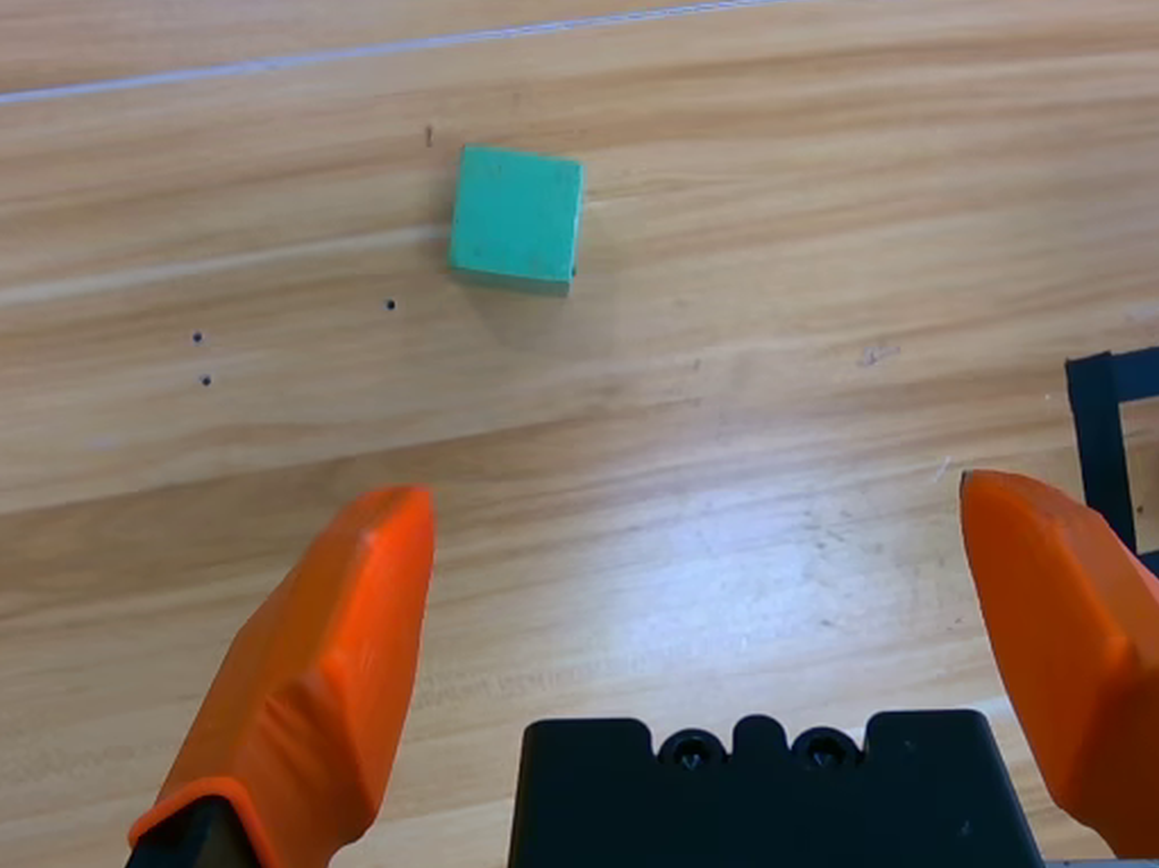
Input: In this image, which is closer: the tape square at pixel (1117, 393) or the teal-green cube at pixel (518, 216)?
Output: The teal-green cube.
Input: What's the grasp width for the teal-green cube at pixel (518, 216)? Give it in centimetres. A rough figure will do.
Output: 4 cm.
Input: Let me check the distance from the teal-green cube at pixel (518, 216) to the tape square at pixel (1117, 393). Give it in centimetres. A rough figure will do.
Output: 25 cm.
